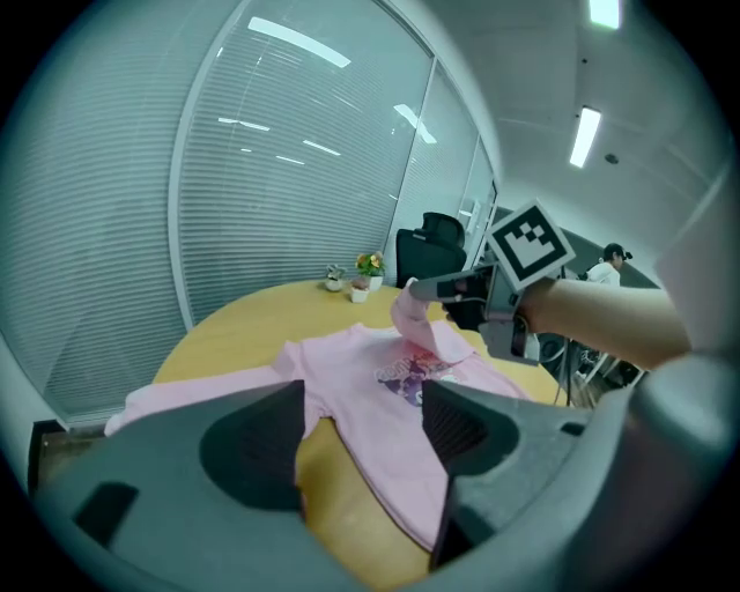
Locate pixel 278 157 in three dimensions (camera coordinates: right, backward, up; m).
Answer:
(-0.338, -0.510, 0.524)

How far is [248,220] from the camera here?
0.553 meters

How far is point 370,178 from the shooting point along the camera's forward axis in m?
0.826

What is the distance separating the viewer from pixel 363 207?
2.922ft

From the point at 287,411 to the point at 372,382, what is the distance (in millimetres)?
236

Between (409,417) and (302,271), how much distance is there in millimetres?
773

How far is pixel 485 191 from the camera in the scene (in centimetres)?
214.0

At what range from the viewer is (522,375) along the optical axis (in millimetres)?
377

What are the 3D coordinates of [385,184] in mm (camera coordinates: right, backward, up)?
(103, -906, 652)

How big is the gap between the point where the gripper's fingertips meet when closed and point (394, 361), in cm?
25.0

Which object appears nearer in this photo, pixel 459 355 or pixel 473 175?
pixel 459 355

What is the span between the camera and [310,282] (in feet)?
2.076

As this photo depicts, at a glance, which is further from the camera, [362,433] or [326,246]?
[326,246]

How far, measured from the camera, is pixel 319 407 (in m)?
0.212

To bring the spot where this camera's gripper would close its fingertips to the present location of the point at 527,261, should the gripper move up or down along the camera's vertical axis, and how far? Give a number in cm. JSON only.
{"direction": "up", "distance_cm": 8.4}

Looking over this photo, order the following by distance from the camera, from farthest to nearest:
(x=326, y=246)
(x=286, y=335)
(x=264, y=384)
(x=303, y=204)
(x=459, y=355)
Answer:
(x=326, y=246) → (x=303, y=204) → (x=459, y=355) → (x=286, y=335) → (x=264, y=384)

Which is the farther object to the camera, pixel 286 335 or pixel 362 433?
pixel 286 335

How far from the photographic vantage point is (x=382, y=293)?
2.309 ft

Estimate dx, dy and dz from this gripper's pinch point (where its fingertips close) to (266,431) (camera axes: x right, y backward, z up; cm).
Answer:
(-4.7, 5.8, 0.1)

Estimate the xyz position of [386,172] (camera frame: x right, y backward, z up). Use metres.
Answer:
(0.108, -0.871, 0.709)

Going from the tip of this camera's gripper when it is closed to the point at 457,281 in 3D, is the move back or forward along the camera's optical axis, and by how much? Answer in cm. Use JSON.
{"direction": "forward", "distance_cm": 7.3}

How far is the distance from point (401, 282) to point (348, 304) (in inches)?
29.47

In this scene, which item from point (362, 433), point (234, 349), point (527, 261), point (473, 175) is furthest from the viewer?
point (473, 175)

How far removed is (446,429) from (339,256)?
94.2 centimetres

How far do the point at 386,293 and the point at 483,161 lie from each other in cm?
248.5

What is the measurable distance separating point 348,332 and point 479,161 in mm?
2543

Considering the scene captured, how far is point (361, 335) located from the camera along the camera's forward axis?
1.280 feet
